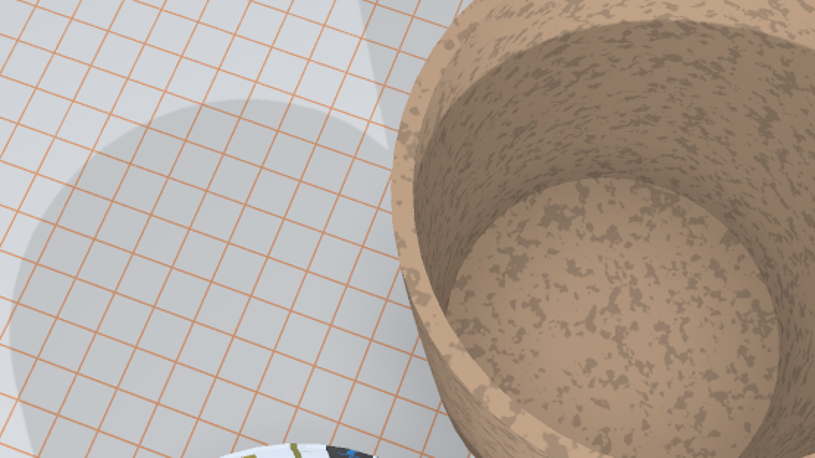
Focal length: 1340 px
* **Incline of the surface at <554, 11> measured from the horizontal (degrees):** 89
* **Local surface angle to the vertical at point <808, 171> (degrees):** 2
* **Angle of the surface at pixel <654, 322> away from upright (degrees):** 90
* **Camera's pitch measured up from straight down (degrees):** 16
